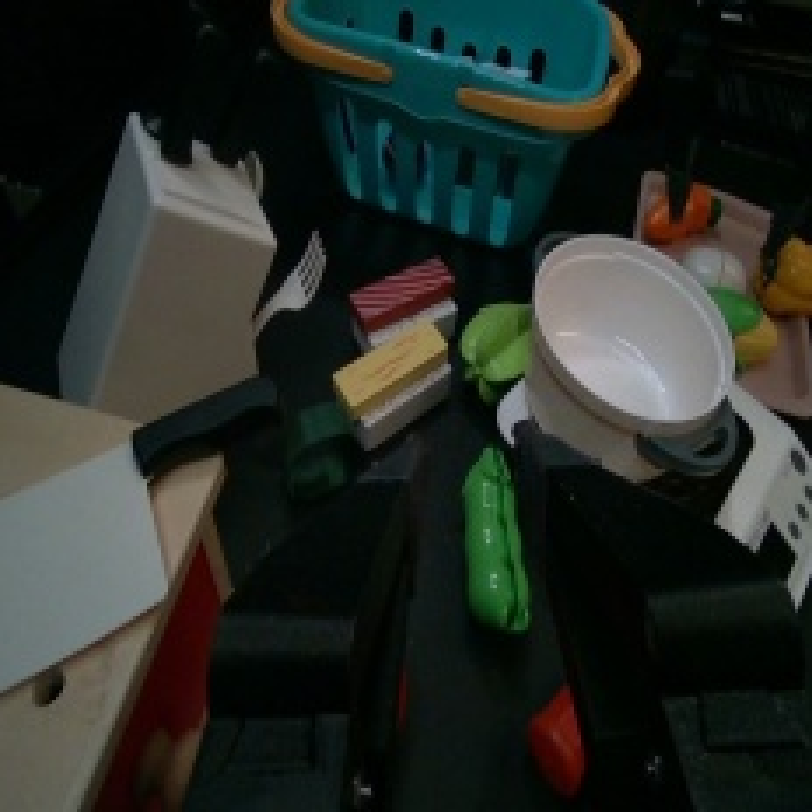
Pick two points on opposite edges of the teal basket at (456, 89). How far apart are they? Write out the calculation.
Real size ≈ 22.4 cm
Edge pixels: (275, 29), (584, 132)
Size in the image = √((584 - 275)² + (132 - 29)²) = 326 px
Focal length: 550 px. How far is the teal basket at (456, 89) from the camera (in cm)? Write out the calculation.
Depth = focal length · real size / size in the image = 550 · 22.4 / 326 = 37.8 cm
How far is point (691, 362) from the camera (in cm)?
33.1
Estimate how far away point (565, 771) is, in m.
0.245
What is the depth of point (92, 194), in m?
0.447
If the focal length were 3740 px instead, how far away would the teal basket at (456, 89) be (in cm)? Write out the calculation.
Depth = focal length · real size / size in the image = 3740 · 22.4 / 326 = 257.0 cm
